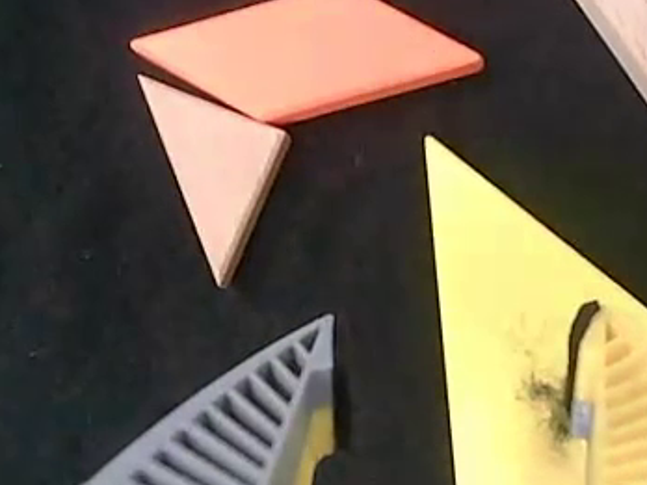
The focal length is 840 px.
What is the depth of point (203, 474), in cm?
9.4
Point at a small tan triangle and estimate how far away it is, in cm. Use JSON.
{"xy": [224, 158], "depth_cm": 17.6}
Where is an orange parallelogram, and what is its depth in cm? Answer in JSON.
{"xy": [303, 51], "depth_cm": 18.0}
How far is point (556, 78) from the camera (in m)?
0.179
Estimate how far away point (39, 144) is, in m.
0.186
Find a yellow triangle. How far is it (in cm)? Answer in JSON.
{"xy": [527, 337], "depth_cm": 17.0}
